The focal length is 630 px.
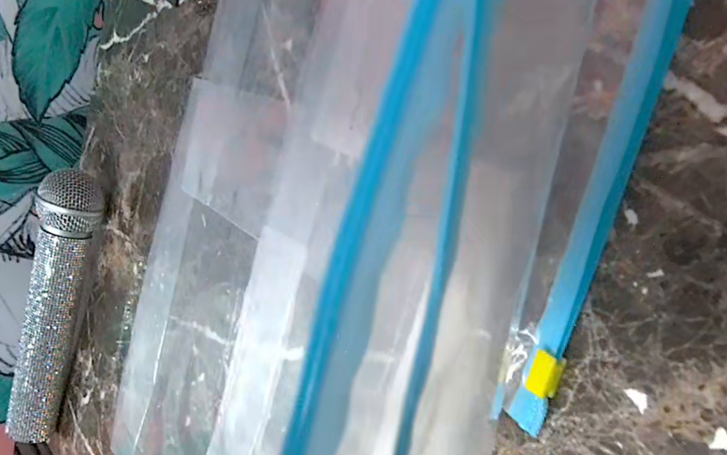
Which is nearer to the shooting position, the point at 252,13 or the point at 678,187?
the point at 678,187

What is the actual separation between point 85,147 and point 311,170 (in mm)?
388

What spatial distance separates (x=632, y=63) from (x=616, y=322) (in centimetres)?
7.9

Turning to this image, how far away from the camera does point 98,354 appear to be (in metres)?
0.560

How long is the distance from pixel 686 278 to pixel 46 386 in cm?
57.4

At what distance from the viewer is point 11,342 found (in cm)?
70.6

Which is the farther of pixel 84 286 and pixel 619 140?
pixel 84 286

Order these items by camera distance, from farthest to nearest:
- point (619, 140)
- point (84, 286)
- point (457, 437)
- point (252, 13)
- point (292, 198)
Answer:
point (84, 286) → point (252, 13) → point (292, 198) → point (457, 437) → point (619, 140)

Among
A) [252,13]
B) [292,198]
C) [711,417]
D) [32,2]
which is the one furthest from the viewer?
[32,2]

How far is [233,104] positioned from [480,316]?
0.243 metres

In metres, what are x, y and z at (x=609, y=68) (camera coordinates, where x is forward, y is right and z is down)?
(0.209, 0.085, -0.050)

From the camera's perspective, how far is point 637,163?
7.71 inches

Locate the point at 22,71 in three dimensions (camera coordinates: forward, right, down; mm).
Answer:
(671, -316, -134)

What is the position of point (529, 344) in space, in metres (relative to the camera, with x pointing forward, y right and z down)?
(0.217, 0.060, 0.039)

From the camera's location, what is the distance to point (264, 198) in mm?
378

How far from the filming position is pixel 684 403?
17.1cm

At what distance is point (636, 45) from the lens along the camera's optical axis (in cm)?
19.9

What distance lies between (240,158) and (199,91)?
0.265ft

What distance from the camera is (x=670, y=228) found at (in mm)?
183

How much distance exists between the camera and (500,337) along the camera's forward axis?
22.9 centimetres

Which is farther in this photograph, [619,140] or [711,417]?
[619,140]

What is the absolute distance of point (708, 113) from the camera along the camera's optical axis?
0.179 m

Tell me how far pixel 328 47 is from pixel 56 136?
0.449m
